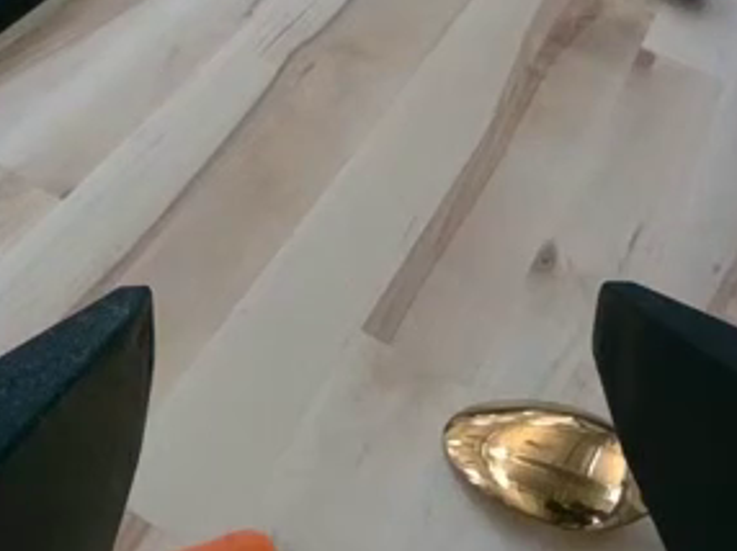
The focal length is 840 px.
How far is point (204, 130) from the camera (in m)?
0.374
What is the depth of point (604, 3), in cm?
44.9
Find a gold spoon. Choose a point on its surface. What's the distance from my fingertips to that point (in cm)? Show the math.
Where the fingertips would meet: at (378, 319), depth ≈ 11.0 cm
Gold spoon: at (532, 449), depth ≈ 27.2 cm
Forward = object depth − fingertip depth = 27.2 − 11.0 = 16.2 cm
Right of the fingertips ≈ 6.5 cm
Down from the fingertips ≈ 7.1 cm
Total distance = √(forward² + right² + down²) = √(16.2² + 6.5² + 7.1²) = 18.8 cm
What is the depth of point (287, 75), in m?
0.400
